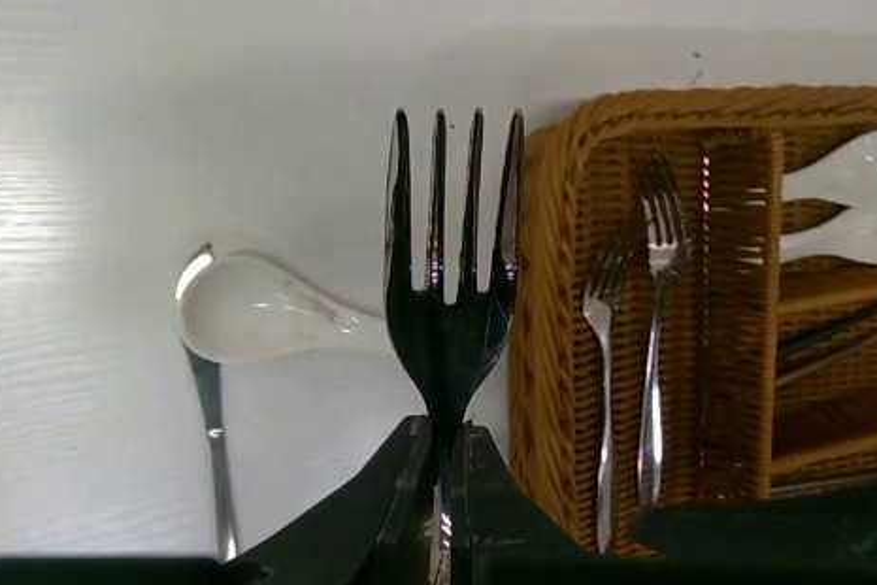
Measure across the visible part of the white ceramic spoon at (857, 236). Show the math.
True size ≈ 3.3 cm
Edge pixels: (850, 210), (865, 263)
Size in pixels = √((865 − 850)² + (263 − 210)²) = 55 px
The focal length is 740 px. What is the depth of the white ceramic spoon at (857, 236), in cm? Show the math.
Depth = focal length × true size ÷ size in pixels = 740 × 3.3 ÷ 55 = 44.4 cm
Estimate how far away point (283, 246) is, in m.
0.309
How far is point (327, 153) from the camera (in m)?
0.309
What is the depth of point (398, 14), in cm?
31.1
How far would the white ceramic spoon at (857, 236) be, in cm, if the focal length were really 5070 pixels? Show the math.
Depth = focal length × true size ÷ size in pixels = 5070 × 3.3 ÷ 55 = 304.2 cm
